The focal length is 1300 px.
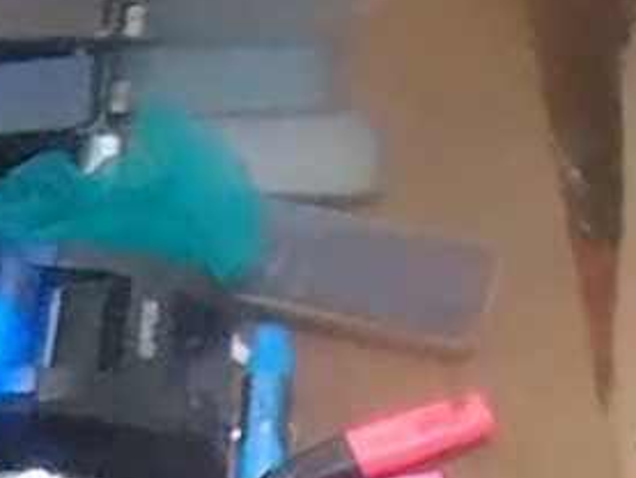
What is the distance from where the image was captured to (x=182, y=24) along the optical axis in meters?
0.917

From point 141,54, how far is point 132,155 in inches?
4.94

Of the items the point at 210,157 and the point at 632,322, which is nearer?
the point at 210,157

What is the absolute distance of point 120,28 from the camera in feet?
2.967

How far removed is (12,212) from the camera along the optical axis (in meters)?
0.707

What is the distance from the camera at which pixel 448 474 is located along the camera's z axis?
0.647m

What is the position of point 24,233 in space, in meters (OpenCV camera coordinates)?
(-0.155, -0.003, 0.693)

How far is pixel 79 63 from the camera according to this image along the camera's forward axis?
0.879 meters

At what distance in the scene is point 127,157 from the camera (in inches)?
30.84

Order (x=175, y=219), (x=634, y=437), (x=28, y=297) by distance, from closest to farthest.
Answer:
(x=28, y=297)
(x=175, y=219)
(x=634, y=437)

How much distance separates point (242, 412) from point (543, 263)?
13.74 inches

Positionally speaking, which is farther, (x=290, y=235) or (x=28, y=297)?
(x=290, y=235)

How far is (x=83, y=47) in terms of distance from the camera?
0.889 metres

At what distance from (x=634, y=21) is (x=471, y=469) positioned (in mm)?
479

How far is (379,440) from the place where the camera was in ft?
2.143

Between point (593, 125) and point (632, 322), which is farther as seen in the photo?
point (593, 125)

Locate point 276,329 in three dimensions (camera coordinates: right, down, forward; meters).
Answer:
(-0.022, 0.048, 0.701)

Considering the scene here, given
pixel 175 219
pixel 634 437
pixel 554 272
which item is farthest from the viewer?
pixel 554 272

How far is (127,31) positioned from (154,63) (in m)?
0.040

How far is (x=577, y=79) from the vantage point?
38.83 inches

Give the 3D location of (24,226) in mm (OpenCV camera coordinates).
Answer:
(-157, -7, 699)

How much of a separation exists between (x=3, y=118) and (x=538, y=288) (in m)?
0.398

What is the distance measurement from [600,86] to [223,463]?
1.653ft
